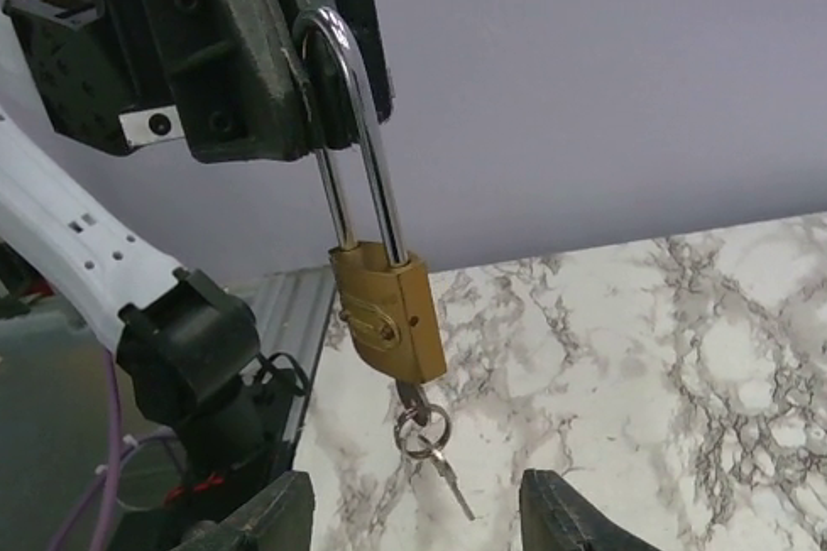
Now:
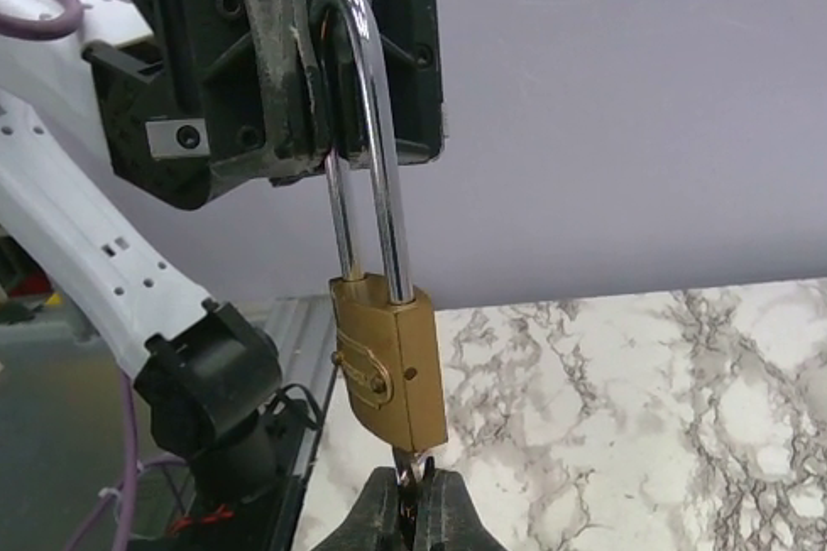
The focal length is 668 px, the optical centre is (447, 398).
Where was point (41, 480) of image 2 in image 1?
[40, 462]
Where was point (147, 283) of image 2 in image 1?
[117, 255]
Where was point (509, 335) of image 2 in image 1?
[493, 293]
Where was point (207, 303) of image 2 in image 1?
[178, 272]
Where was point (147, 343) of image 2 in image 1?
[121, 313]
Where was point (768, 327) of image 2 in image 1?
[751, 266]
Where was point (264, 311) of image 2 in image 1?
[252, 288]
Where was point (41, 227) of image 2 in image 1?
[9, 205]
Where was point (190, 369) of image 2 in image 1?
[165, 336]
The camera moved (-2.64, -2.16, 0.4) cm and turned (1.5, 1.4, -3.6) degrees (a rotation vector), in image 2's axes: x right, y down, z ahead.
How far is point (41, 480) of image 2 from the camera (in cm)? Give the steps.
Match in image 1: (40, 462)
Lens distortion: small
Corrected for the turn = (40, 462) rotated by (-1.5, -1.4, 3.6) degrees = (12, 454)
Shift in x = 12 - 41 = -29 px
Pixels from centre = 12 - 447 = -435 px
Depth = (focal length * move right - pixels from centre * move ahead) / shift = (668 * (-2.64) - (-435) * 0.4) / (-29) = (-1763.52 - (-174)) / (-29) = -1589.52 / (-29) = 54.8 cm
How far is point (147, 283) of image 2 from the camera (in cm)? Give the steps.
Match in image 1: (117, 255)
Lens distortion: small
Corrected for the turn = (117, 255) rotated by (-1.5, -1.4, 3.6) degrees = (108, 251)
Shift in x = 108 - 147 = -39 px
Pixels from centre = 108 - 447 = -339 px
Depth = (focal length * move right - pixels from centre * move ahead) / shift = (668 * (-2.64) - (-339) * 0.4) / (-39) = (-1763.52 - (-135.6)) / (-39) = -1627.92 / (-39) = 41.7 cm
